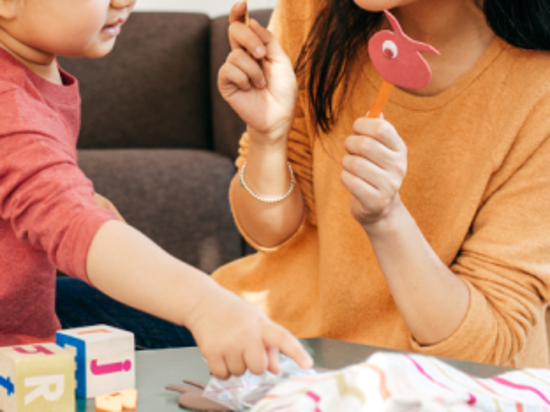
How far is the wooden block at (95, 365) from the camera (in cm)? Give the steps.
Edges: (55, 343), (134, 343)
Actual span ~ 6.0 cm
Span in the image = 134 - 55 = 79 px
Focal length ~ 1040 px
Distance = focal length * actual span / span in the image = 1040 * 6.0 / 79 = 79.0 cm
